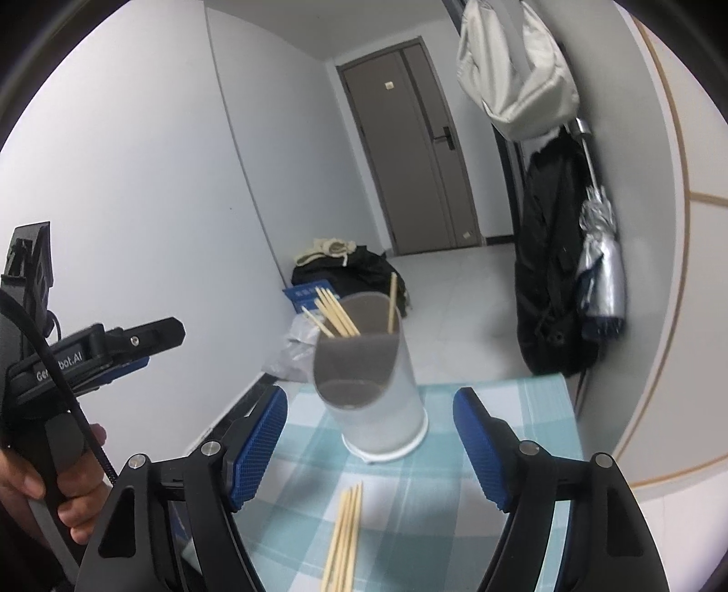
What's the depth of the spot at pixel (350, 178) in this frame? Use centimeters. Leave out the unit.
217.6
What's the depth of the spot at pixel (557, 272) in this frame? Use centimeters. Leave out the unit.
37.6
What's the depth of the spot at pixel (395, 431) in this frame? Use centimeters. Leave out the unit.
29.2
What's the depth of the spot at pixel (357, 167) in this frame? Use centimeters. Leave out the unit.
229.0
What's the depth of the spot at pixel (305, 415) in this frame? Use centimeters. Leave out the unit.
42.8
What's the depth of the spot at pixel (376, 203) in this frame? Use centimeters. Leave out the unit.
247.5
